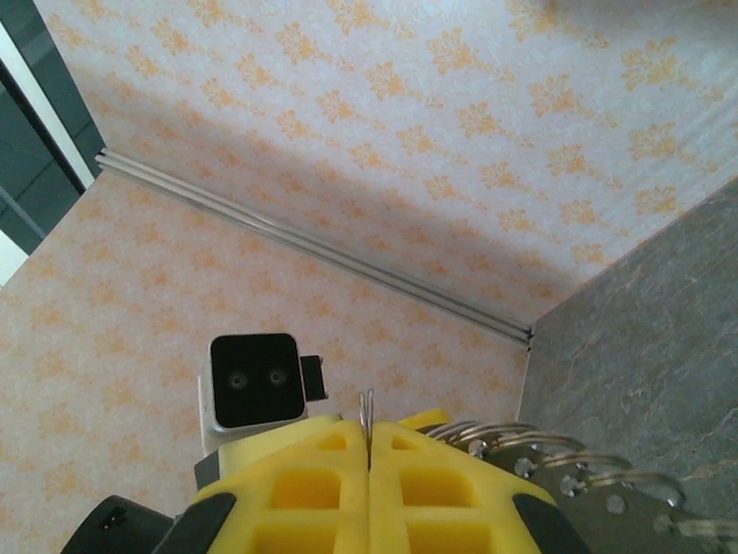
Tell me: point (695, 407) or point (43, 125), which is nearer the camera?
Point (695, 407).

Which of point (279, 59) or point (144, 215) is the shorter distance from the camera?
Point (279, 59).

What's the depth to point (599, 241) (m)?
0.659m.

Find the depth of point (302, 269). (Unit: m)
0.923m.

